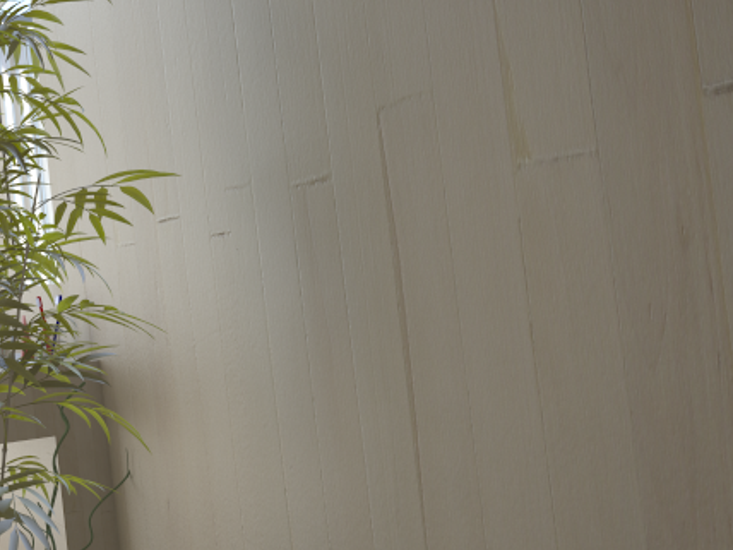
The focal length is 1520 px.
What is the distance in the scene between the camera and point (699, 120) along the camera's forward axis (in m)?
1.49

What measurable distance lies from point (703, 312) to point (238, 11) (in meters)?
1.33

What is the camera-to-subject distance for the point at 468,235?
194cm

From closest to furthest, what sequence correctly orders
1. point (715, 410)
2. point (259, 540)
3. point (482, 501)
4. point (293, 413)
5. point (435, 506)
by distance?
point (715, 410) → point (482, 501) → point (435, 506) → point (293, 413) → point (259, 540)

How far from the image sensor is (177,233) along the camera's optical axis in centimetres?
310

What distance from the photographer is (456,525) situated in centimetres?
207

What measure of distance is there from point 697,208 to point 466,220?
0.48 meters

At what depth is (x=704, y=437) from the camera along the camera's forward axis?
1541 mm

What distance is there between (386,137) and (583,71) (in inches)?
20.3

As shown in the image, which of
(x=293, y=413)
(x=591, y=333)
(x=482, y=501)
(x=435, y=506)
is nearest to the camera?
(x=591, y=333)

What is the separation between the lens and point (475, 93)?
1885mm

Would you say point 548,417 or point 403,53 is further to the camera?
point 403,53

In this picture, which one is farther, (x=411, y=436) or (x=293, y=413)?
(x=293, y=413)

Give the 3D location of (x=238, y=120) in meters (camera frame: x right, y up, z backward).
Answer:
(-0.23, 0.27, -2.68)

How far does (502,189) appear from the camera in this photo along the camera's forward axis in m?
1.85

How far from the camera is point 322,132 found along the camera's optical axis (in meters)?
2.34

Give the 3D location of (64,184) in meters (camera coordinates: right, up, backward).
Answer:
(-0.81, 0.24, -3.99)

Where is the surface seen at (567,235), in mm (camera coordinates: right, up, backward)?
(224, 45, -1728)

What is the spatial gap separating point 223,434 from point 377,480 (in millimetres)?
724

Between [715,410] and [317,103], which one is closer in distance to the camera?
[715,410]

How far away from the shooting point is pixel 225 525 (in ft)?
9.86

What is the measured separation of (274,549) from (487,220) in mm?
1070

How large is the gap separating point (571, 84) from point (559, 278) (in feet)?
0.73
